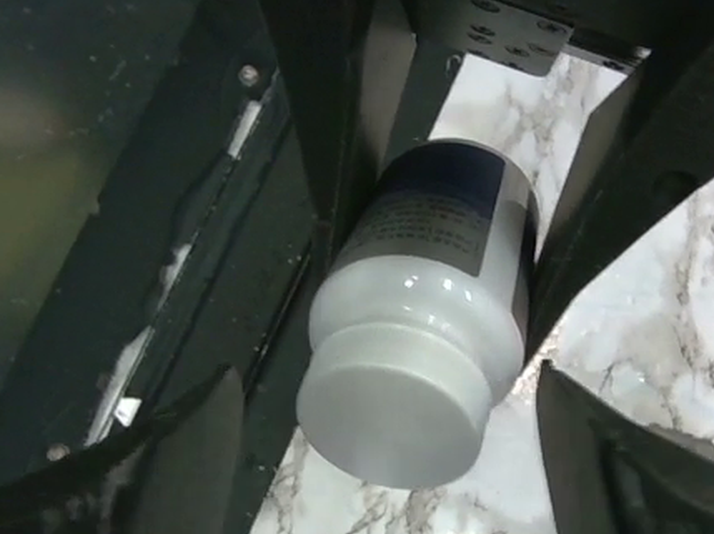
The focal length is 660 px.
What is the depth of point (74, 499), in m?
0.081
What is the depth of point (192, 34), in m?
0.391
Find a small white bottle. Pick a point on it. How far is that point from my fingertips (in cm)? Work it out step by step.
Where the fingertips would meet: at (387, 389), depth ~ 14.9 cm
Small white bottle: at (418, 315), depth ~ 13.1 cm
Ahead = object depth - fingertip depth = 13.1 - 14.9 = -1.8 cm
Right of the fingertips ~ 0.7 cm
Down from the fingertips ~ -1.7 cm
Distance = sqrt(ahead**2 + right**2 + down**2) = sqrt((-1.8)**2 + 0.7**2 + (-1.7)**2) = 2.6 cm
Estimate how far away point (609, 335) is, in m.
0.369
